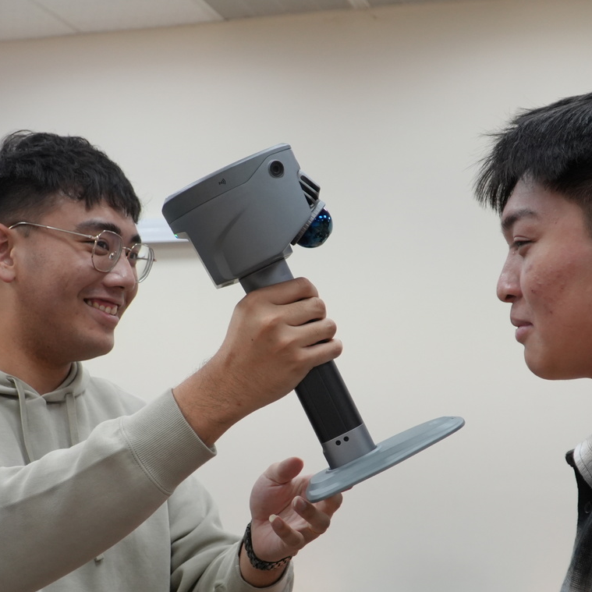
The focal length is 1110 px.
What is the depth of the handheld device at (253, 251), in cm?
106.0
